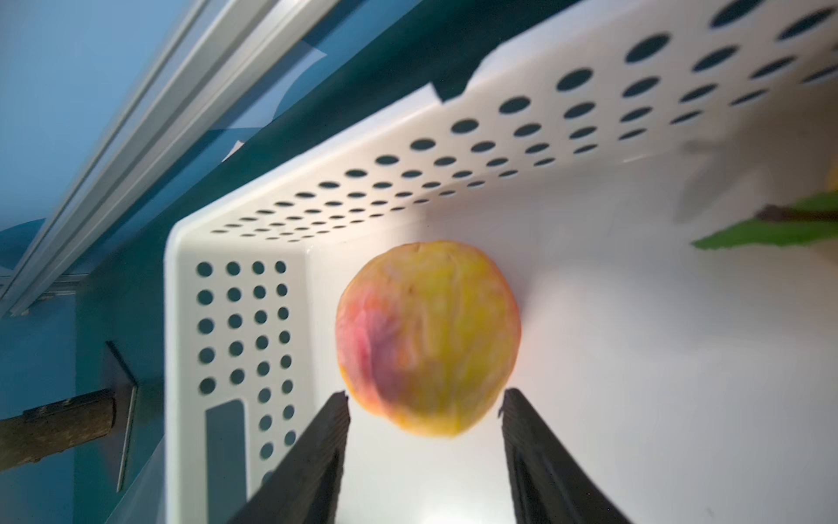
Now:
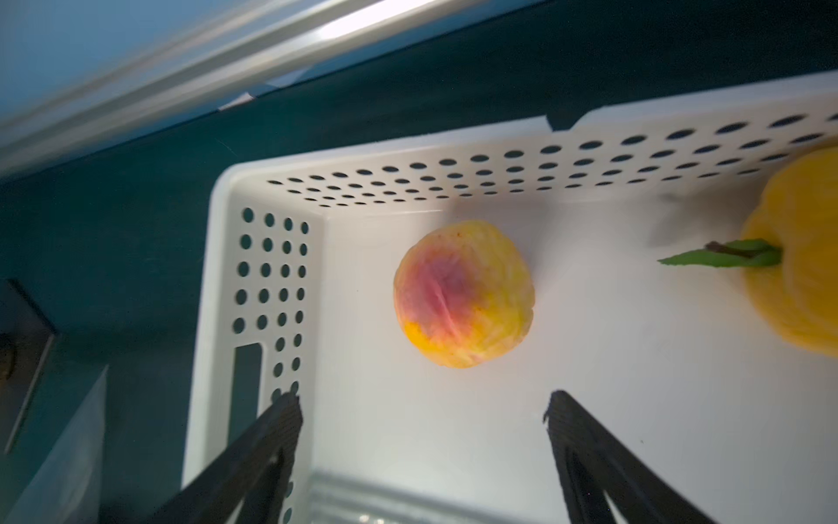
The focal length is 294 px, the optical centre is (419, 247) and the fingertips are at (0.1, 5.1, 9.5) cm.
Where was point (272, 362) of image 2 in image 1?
[256, 416]
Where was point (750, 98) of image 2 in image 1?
out of view
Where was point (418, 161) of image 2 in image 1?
[324, 180]
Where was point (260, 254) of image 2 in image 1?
[225, 306]
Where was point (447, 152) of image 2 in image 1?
[344, 163]
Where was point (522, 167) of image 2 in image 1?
[450, 156]
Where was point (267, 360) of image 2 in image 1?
[250, 416]
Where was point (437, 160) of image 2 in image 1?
[342, 174]
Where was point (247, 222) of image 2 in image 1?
[205, 276]
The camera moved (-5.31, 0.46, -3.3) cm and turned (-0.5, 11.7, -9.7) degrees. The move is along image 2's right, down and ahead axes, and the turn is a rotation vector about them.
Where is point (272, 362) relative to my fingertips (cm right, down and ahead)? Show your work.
Match in image 1: (256, 416)
Lens distortion: small
Corrected for the turn = (256, 416) rotated by (0.5, -11.7, 9.7) degrees = (135, 400)
Parallax in x = 135 - 272 = -137 px
Pixels from centre = 135 - 419 = -284 px
Depth = (focal length * move right - pixels from centre * move ahead) / parallax = (294 * (-5.31) - (-284) * (-3.3)) / (-137) = (-1561.14 - 937.2) / (-137) = -2498.34 / (-137) = 18.2 cm
Right of the camera: about -9.1 cm
Down from the camera: about 6.7 cm
From the fingertips = (right, down, depth) - fingertips = (-9.1, 6.7, 18.2) - (0.1, 5.1, 9.5) = (-9.2, 1.6, 8.7) cm
Would the fingertips close on that exact spot? no
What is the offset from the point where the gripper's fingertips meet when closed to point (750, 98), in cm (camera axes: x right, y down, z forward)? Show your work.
Match in image 1: out of view, so can't triangulate
Depth: about 9.2 cm
Right of the camera: about 10.4 cm
Down from the camera: about -4.3 cm
From the fingertips = (right, down, depth) - fingertips = (10.4, -4.3, 9.2) - (0.1, 5.1, 9.5) = (10.3, -9.4, -0.3) cm
Would the fingertips close on that exact spot? no
